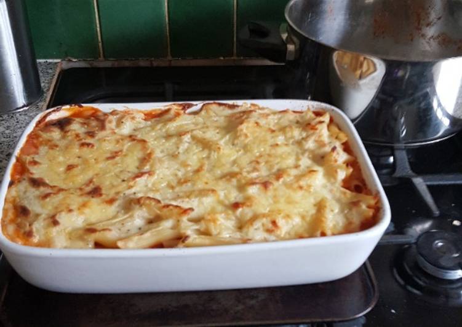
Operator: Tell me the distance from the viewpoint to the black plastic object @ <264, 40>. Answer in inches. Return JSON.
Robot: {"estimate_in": 37.5}
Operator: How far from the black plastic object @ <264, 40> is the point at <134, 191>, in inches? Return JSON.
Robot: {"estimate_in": 10.4}
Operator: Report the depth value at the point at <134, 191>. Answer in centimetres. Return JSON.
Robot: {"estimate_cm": 79.6}
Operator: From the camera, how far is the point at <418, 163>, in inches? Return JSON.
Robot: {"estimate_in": 36.8}
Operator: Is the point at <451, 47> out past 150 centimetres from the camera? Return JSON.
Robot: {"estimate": false}
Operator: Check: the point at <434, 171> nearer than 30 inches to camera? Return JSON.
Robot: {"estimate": false}
